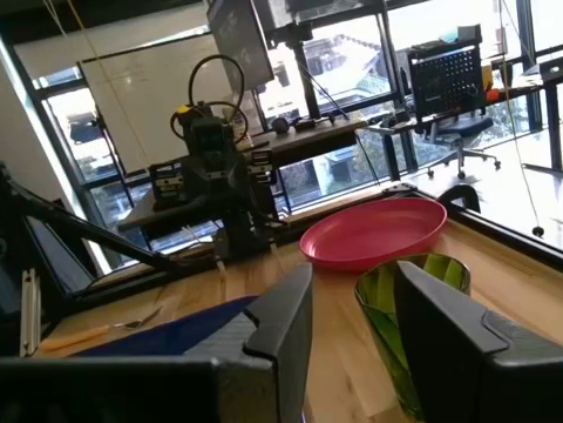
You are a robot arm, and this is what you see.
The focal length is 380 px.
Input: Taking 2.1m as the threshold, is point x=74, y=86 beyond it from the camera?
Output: Yes.
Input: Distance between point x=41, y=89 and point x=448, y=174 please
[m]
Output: Approximately 3.60m.
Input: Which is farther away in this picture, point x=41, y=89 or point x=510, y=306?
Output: Point x=41, y=89.
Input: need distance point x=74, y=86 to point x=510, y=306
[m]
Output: Approximately 3.63m.
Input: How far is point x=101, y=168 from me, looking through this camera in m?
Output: Approximately 3.46m.
